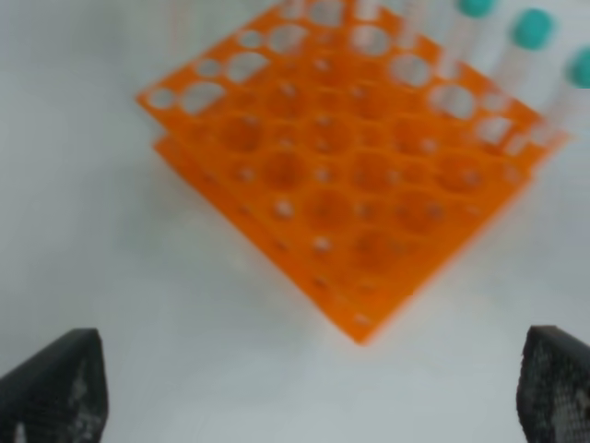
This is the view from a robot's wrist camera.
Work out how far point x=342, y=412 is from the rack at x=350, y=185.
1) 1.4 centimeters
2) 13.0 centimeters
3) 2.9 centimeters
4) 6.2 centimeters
2
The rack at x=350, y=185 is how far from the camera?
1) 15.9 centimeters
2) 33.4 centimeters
2
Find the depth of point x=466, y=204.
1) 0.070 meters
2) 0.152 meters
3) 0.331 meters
3
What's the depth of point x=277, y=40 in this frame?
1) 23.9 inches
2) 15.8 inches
2
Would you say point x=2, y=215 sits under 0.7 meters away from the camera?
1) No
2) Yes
2
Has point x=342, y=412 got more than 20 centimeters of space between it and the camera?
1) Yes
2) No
1
